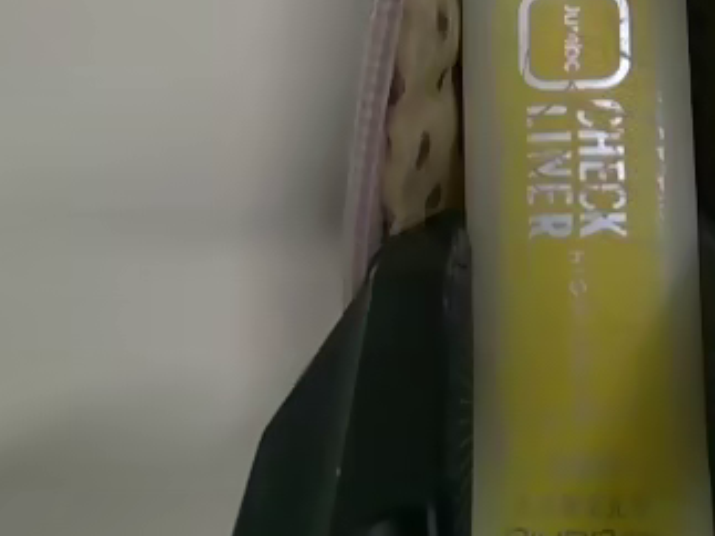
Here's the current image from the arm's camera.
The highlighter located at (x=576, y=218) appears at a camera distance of 8.4 centimeters.
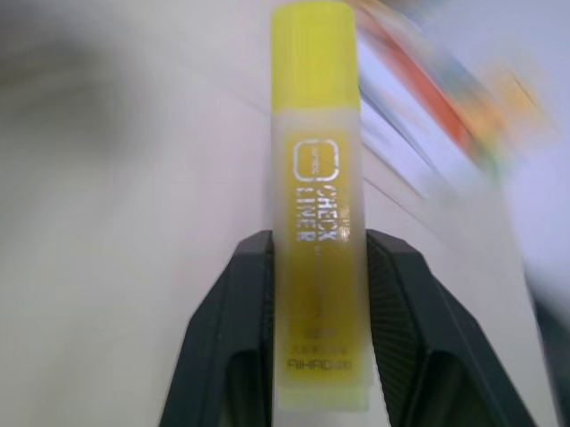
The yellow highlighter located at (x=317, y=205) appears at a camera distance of 8.9 centimeters.
